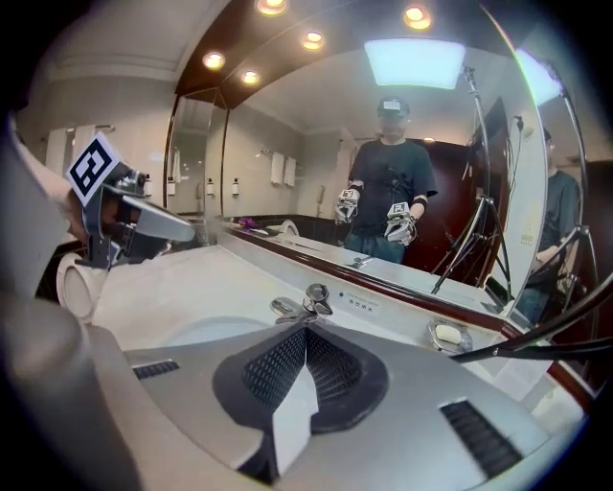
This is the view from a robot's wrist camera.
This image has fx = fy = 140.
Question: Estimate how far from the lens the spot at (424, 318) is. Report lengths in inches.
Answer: 9.9

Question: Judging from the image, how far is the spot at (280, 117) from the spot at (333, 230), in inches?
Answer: 66.5

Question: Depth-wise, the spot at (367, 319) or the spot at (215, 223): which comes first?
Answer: spot at (367, 319)

